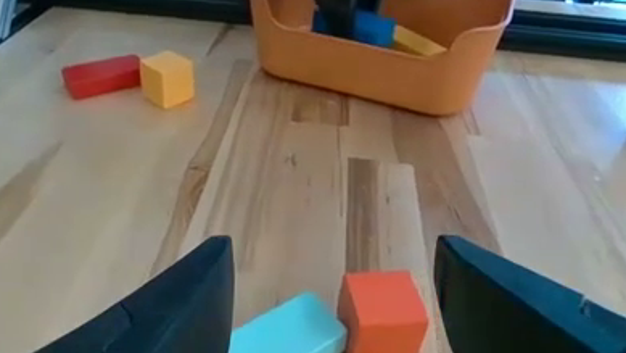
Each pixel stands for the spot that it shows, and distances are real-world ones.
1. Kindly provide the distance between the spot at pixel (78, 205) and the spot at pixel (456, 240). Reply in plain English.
The distance separating the spot at pixel (78, 205) and the spot at pixel (456, 240) is roughly 25.0 centimeters.
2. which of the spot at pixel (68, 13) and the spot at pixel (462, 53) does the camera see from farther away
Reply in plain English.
Of the spot at pixel (68, 13) and the spot at pixel (462, 53), the camera is farther from the spot at pixel (68, 13).
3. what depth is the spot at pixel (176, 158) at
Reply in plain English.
Seen from the camera, the spot at pixel (176, 158) lies at a depth of 34.0 centimeters.
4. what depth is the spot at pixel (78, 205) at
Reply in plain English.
The spot at pixel (78, 205) appears at a camera distance of 29.4 centimeters.
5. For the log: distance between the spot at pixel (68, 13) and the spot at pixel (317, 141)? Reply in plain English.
As the crow flies, the spot at pixel (68, 13) to the spot at pixel (317, 141) is 33.0 centimeters.
